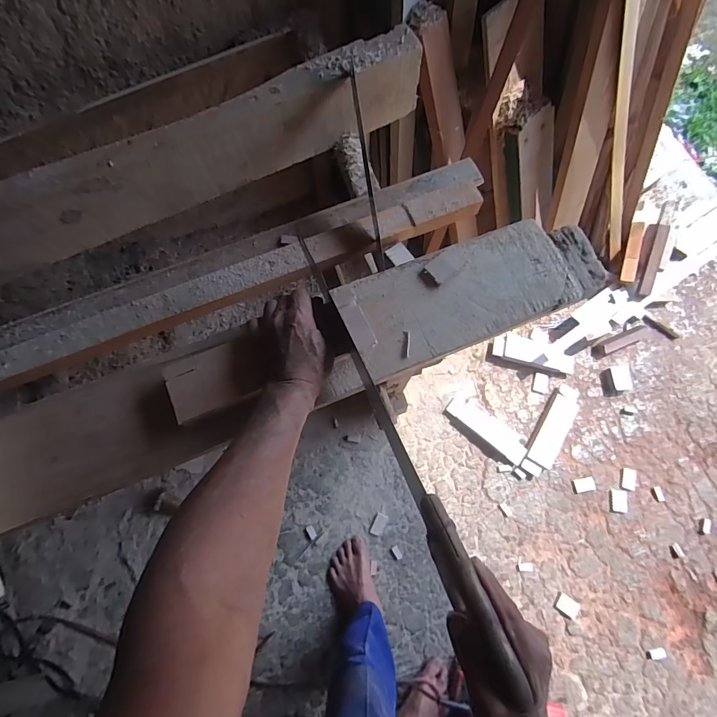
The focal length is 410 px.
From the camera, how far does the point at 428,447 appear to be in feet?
3.877

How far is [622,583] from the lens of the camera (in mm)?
1096

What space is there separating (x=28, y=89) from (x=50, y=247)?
13.32 inches

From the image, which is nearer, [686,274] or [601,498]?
[601,498]

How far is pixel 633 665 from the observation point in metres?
1.046

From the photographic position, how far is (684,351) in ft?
4.063

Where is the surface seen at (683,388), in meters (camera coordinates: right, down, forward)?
(0.973, 0.088, 1.211)

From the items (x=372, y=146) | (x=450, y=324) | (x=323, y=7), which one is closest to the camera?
(x=450, y=324)

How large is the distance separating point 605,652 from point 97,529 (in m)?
1.353

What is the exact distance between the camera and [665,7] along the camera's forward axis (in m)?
0.742

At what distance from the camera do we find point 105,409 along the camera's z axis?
50.6 cm

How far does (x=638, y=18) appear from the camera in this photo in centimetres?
72.6

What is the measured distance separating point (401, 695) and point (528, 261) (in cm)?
105.9

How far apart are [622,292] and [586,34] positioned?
2.325ft

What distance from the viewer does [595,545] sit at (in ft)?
3.668

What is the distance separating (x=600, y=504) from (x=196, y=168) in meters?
1.273

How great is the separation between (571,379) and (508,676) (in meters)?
1.048

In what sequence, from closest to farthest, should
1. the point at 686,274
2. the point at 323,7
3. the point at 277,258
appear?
the point at 277,258, the point at 323,7, the point at 686,274

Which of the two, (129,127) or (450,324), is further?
(129,127)

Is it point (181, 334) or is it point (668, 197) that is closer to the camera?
point (181, 334)

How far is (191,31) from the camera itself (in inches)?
29.03

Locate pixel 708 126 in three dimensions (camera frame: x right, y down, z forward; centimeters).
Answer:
(137.0, -91.0, 154.3)

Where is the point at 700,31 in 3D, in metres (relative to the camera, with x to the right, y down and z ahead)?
(1.488, -1.425, 1.697)
